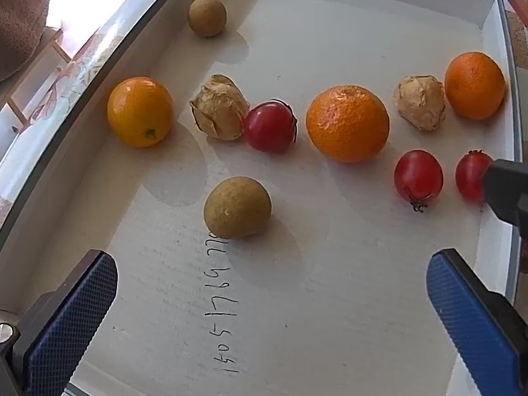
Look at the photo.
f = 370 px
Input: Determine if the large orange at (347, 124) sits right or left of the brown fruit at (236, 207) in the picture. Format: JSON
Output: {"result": "right"}
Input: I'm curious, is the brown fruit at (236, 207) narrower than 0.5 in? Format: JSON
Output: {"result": false}
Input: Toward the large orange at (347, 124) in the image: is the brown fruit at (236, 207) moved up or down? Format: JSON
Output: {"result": "up"}
